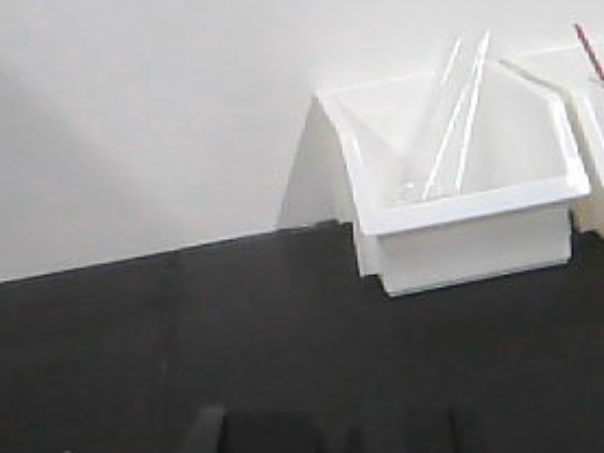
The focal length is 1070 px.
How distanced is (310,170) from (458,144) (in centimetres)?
12.9

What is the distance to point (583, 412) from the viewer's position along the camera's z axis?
543mm

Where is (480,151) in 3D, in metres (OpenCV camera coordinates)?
(0.147, -0.062, 0.876)

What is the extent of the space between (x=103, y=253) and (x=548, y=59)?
0.413m

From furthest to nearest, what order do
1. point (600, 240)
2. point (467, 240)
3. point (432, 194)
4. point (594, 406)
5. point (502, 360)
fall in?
point (432, 194)
point (600, 240)
point (467, 240)
point (502, 360)
point (594, 406)

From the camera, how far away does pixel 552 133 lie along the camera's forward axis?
0.727 metres

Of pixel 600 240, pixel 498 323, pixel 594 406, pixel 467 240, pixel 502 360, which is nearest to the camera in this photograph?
pixel 594 406

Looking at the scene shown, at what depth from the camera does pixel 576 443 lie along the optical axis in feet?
1.696

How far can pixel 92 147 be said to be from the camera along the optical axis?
0.900 metres

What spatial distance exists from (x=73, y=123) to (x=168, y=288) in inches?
6.70

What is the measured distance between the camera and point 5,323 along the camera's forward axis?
81.8 centimetres

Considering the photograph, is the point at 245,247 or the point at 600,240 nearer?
the point at 600,240

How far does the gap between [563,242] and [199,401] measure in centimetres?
27.3

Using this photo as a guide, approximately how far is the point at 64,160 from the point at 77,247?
7.6 cm

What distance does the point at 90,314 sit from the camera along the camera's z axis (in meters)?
0.808

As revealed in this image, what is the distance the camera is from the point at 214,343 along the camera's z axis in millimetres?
715

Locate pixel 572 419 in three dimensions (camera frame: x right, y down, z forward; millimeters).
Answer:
(136, 97, 538)

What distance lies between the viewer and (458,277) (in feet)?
2.410

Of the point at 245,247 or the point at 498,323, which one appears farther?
the point at 245,247

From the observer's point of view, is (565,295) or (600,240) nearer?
(565,295)

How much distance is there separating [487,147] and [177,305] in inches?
11.12

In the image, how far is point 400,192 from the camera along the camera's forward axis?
88.2 cm

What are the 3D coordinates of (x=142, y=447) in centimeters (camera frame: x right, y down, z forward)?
(-8.6, 12.1, 59.3)
